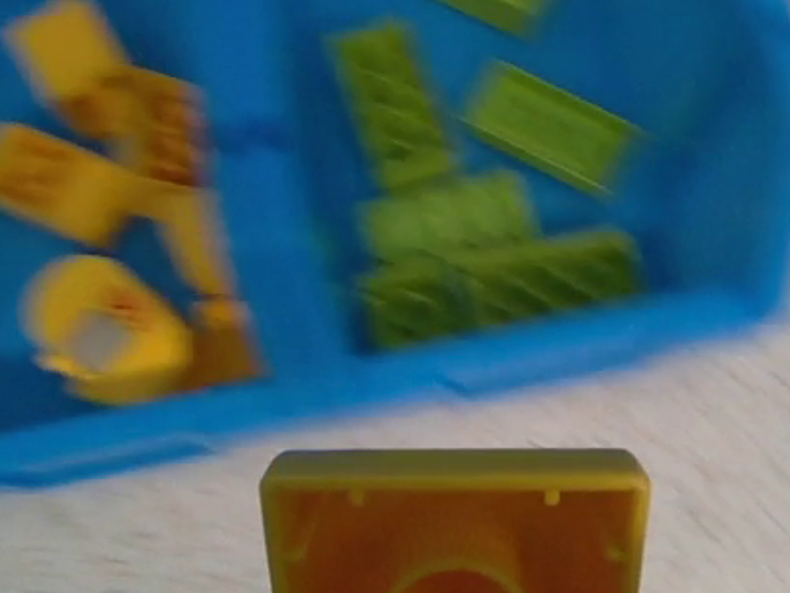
If the image is split into two equal columns numbered 0 and 1 from the left, which holds the blue bin at column 669, row 28, column 1 or column 0? column 1
If the camera pans right, does the blue bin at column 669, row 28 leave the frame earlier or later than whatever is at the centre right now? later
For a person standing where the camera is and facing the same way, which hand, left or right, is farther from the green brick at column 518, row 114? left
